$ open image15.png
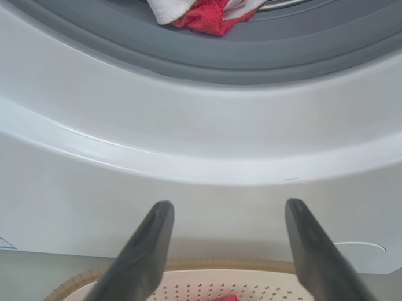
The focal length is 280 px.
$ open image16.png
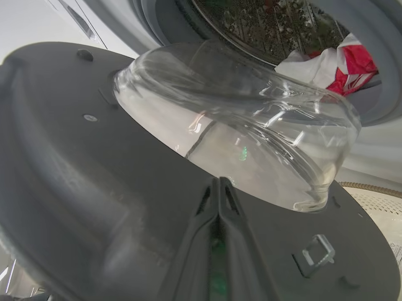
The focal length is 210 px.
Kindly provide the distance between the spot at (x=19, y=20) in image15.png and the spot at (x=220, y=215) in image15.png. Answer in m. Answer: The 3D distance between the spot at (x=19, y=20) in image15.png and the spot at (x=220, y=215) in image15.png comes to 0.206 m.
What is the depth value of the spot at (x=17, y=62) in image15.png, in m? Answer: The camera's distance to the spot at (x=17, y=62) in image15.png comes out to 0.172 m.
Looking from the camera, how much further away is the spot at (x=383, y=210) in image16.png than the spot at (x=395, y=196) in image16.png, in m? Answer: Measured from the camera, the spot at (x=383, y=210) in image16.png sits behind the spot at (x=395, y=196) in image16.png by 0.088 m.
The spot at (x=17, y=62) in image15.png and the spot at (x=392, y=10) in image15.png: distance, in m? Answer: The direct distance between the spot at (x=17, y=62) in image15.png and the spot at (x=392, y=10) in image15.png works out to 0.203 m.
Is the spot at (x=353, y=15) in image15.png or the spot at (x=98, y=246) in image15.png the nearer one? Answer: Measured from the camera, the closer of the spot at (x=353, y=15) in image15.png and the spot at (x=98, y=246) in image15.png is the spot at (x=353, y=15) in image15.png.
